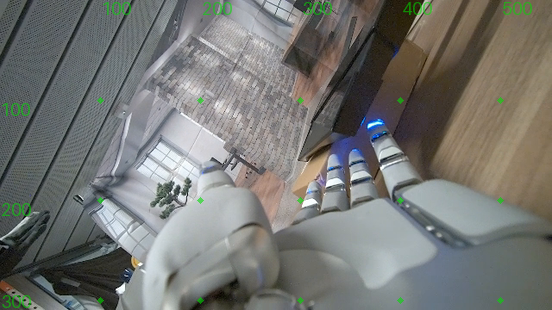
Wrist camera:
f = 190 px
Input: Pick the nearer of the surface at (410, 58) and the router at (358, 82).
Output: the router at (358, 82)
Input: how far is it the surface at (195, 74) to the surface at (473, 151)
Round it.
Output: about 35 in
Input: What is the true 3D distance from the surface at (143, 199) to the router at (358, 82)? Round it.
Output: about 37 in
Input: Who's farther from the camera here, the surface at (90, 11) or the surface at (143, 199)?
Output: the surface at (90, 11)
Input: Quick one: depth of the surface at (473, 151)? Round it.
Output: about 5 in
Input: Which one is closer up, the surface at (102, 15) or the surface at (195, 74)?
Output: the surface at (195, 74)
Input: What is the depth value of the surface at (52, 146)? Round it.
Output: about 51 in
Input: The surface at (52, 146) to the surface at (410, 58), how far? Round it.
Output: about 78 in
